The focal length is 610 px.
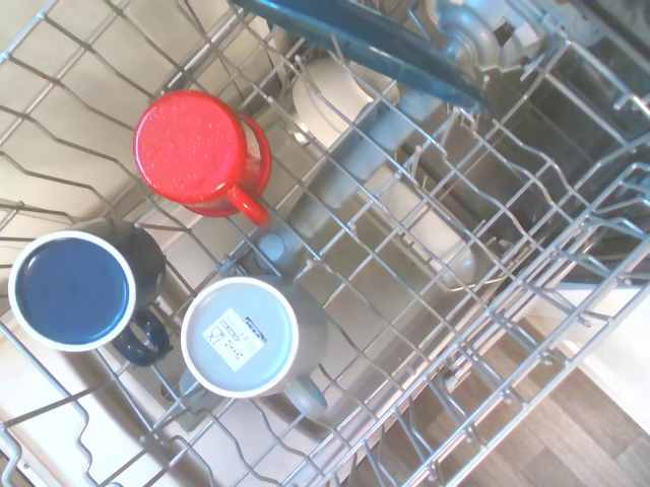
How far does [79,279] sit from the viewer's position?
1.394ft

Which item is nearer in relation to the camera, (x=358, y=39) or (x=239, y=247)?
(x=358, y=39)

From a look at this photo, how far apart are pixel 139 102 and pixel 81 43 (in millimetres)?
105

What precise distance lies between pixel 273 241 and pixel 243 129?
0.104 meters

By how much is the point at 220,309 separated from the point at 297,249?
0.125 meters

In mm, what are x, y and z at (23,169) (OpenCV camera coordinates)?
(-233, -58, 462)

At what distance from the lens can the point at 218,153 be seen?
42.1 cm

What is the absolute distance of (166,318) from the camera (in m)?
0.511

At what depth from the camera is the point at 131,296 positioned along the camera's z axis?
422 millimetres

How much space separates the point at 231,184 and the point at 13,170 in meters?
0.175

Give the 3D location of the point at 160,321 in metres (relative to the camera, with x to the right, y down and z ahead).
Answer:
(-0.143, 0.061, 0.504)

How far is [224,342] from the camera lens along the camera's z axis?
0.384 m

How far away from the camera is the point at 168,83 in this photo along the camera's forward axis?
503 mm

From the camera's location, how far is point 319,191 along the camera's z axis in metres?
0.498

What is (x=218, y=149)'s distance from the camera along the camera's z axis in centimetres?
42.1

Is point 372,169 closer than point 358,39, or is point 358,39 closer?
point 358,39

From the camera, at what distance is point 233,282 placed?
0.385m

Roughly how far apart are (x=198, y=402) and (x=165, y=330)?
0.066 meters

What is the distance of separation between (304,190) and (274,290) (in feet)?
0.457

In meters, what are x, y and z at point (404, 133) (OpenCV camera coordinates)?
(0.057, -0.091, 0.487)
